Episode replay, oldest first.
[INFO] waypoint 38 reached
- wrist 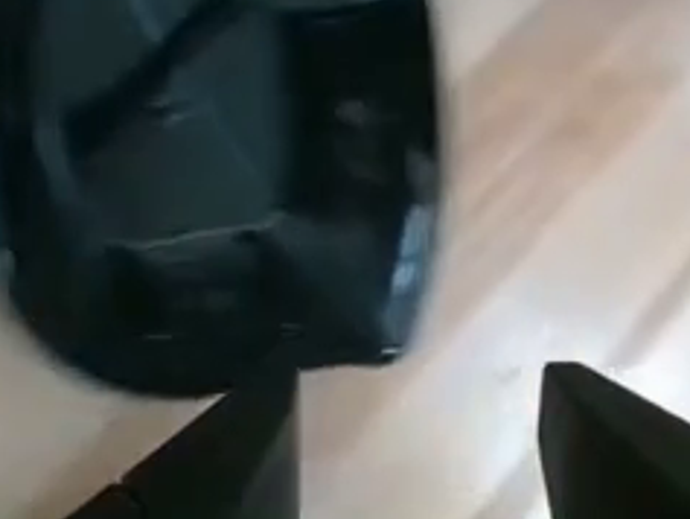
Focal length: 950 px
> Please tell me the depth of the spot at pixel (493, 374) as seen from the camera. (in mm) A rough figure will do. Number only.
227
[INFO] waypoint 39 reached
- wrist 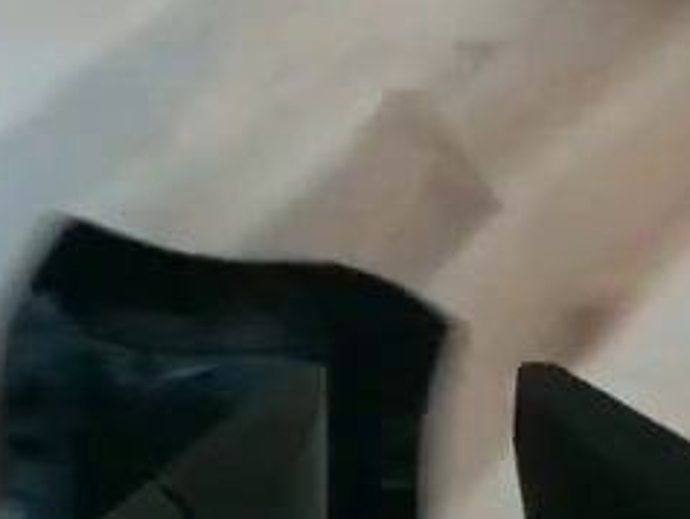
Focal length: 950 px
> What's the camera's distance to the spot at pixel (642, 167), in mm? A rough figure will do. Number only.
258
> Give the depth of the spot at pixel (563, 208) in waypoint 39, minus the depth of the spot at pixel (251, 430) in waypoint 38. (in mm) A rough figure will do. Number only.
163
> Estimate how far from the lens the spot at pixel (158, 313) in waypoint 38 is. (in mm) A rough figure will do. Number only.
150
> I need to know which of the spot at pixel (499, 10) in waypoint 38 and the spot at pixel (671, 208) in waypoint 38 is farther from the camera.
spot at pixel (671, 208) in waypoint 38
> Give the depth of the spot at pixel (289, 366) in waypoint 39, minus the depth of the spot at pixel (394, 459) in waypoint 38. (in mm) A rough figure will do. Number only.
-33
